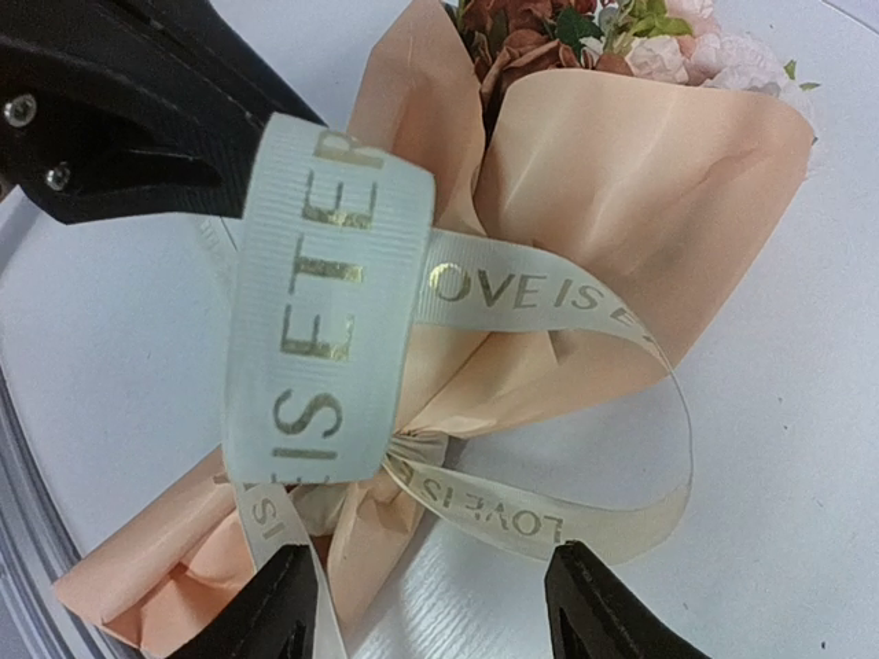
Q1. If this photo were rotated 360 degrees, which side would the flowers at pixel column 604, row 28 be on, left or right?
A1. right

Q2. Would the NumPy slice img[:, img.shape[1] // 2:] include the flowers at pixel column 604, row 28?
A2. yes

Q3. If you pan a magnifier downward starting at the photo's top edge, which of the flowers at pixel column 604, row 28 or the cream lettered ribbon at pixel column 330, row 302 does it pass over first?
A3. the flowers

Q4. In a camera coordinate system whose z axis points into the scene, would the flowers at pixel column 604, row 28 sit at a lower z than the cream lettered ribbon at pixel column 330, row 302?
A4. no

